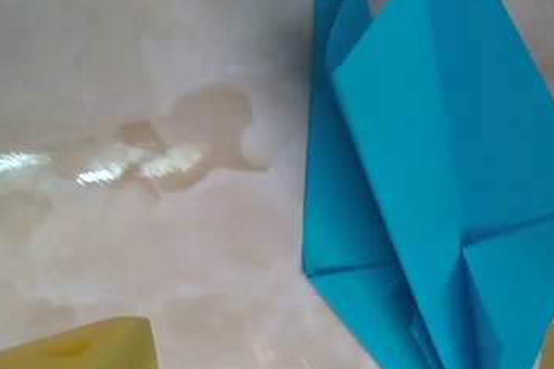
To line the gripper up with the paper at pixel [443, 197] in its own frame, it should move 2.8 cm to the right and 3.1 cm down.
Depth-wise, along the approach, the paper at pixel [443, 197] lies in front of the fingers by 9.1 cm.
